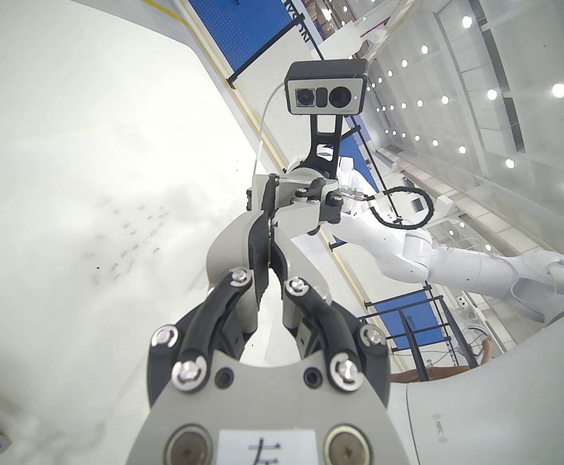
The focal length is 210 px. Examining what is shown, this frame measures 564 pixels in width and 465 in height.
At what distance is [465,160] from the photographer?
428.9 cm

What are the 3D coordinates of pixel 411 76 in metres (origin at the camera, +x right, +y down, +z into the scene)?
(3.060, -3.482, 4.412)

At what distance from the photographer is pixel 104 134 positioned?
235 millimetres

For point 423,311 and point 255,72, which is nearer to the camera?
point 255,72

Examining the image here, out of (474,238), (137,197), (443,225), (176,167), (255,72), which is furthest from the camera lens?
(443,225)

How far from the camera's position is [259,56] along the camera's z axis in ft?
7.80

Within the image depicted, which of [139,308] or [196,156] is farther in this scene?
[196,156]

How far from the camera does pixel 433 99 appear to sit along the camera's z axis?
13.827ft

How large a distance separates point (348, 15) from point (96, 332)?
6112 millimetres

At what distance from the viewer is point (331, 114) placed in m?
0.18

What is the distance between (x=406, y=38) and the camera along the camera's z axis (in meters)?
3.93

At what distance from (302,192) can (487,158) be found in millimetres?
5589

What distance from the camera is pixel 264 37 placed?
90.18 inches

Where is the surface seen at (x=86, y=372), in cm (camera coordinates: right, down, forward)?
(-14.6, 10.9, 15.1)

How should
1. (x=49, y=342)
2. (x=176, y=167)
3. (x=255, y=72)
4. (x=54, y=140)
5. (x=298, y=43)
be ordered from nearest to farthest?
(x=49, y=342) < (x=54, y=140) < (x=176, y=167) < (x=298, y=43) < (x=255, y=72)

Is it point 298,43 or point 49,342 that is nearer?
point 49,342

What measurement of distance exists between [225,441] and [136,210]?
0.833 feet

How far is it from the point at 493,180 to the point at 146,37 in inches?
226.24

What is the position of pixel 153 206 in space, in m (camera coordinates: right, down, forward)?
(-0.151, -0.033, 0.261)

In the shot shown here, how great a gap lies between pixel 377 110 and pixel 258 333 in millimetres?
6861

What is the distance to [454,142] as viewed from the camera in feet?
14.21

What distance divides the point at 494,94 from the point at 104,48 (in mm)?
5026

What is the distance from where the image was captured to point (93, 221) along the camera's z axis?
19.5 centimetres
